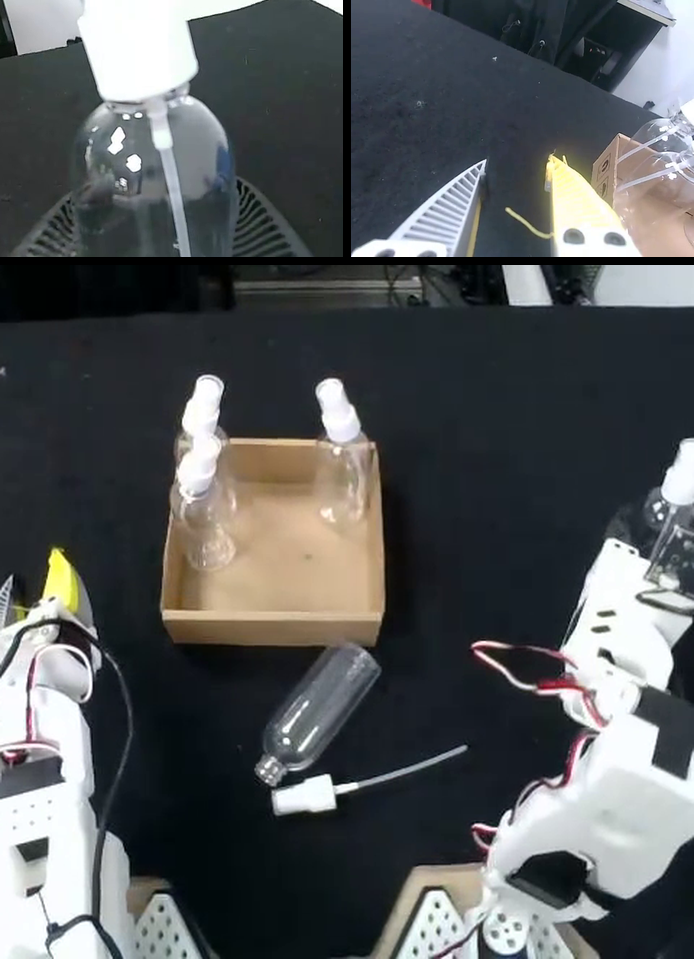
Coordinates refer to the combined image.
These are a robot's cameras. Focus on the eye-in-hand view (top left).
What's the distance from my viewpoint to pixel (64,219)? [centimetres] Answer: 10.4 centimetres
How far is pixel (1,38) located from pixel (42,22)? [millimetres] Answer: 157 millimetres
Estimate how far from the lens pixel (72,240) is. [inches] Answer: 4.0 inches
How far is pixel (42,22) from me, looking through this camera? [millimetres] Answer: 1341 millimetres
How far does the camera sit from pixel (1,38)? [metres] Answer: 1.346 metres
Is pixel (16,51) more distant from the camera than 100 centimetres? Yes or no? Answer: Yes
